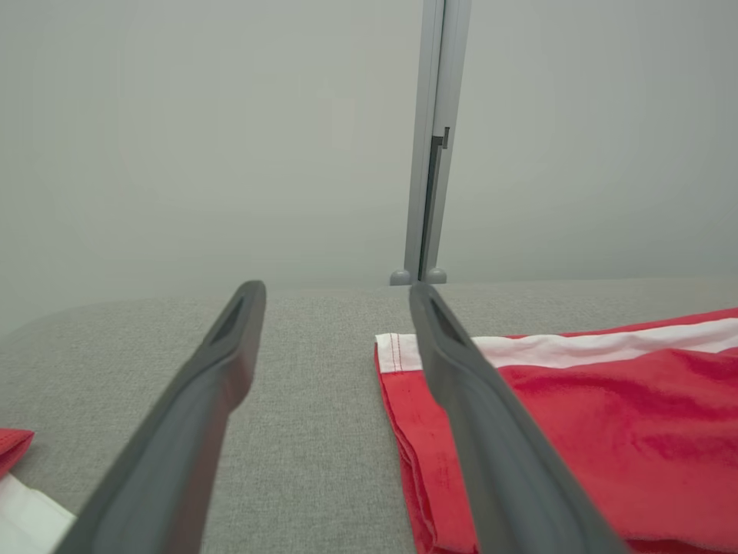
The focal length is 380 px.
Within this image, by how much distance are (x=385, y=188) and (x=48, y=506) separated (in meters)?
0.572

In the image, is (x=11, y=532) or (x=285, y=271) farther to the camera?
(x=285, y=271)

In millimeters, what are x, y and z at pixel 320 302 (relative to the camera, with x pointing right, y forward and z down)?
(-52, 403, 28)

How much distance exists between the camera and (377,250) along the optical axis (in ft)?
2.312

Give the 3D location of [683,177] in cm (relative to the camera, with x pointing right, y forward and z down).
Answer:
(57.4, 69.2, -18.2)

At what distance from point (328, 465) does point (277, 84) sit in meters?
0.530

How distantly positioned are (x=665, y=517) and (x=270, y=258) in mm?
616

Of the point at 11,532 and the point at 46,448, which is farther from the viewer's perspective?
the point at 46,448

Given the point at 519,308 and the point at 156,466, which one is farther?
the point at 519,308

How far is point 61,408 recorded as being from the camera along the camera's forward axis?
0.261 meters

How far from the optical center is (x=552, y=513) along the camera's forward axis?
0.054m

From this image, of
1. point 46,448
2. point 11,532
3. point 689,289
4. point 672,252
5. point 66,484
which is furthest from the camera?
point 672,252

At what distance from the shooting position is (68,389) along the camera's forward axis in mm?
280

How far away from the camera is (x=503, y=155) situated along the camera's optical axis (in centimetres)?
64.4

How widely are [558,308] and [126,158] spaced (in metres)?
0.647

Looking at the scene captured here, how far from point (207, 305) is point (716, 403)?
42.6 centimetres

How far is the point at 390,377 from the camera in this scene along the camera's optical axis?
0.273 m

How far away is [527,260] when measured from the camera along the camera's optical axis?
749 millimetres

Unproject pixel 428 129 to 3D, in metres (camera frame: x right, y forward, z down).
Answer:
(0.097, 0.614, -0.241)

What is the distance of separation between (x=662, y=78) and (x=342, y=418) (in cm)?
73.5

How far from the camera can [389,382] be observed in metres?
0.269

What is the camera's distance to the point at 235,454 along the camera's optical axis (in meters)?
0.230

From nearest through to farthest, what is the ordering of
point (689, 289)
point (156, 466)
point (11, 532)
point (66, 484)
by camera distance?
point (156, 466) < point (11, 532) < point (66, 484) < point (689, 289)
